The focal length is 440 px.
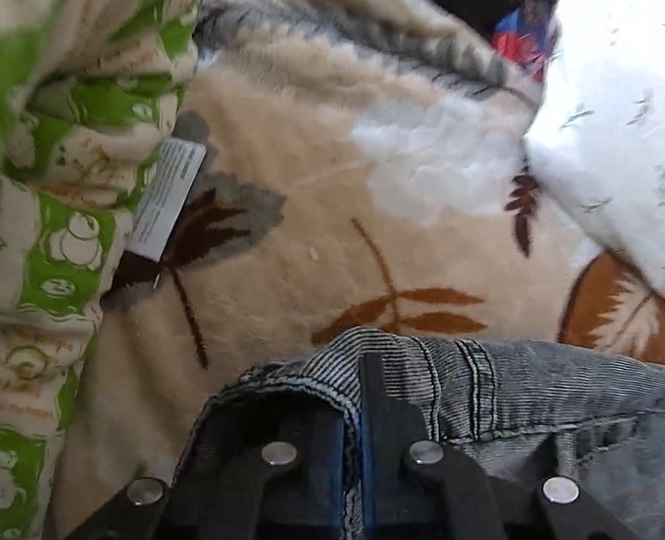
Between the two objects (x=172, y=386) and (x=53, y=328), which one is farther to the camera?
(x=172, y=386)

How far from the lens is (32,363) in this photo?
0.134m

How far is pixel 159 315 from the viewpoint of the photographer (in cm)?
19.0

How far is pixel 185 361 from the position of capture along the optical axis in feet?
0.613

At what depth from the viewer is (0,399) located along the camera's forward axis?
11.7 centimetres

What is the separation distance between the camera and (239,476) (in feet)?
0.227

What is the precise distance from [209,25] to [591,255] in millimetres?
306

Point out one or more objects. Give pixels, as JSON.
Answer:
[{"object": "faded blue denim pants", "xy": [567, 417]}]

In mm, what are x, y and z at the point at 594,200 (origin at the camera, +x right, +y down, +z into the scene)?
(167, -43, 237)

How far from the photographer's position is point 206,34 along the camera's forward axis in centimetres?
21.9

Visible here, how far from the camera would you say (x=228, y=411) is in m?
0.113

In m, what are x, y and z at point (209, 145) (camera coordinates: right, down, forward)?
(-0.067, -0.066, 0.220)

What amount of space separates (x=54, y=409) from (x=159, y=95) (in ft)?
0.452

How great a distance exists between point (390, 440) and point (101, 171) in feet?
0.480

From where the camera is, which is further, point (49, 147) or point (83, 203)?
point (83, 203)

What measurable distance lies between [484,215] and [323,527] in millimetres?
241

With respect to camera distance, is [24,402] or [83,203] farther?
[83,203]

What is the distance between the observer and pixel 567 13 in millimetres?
196
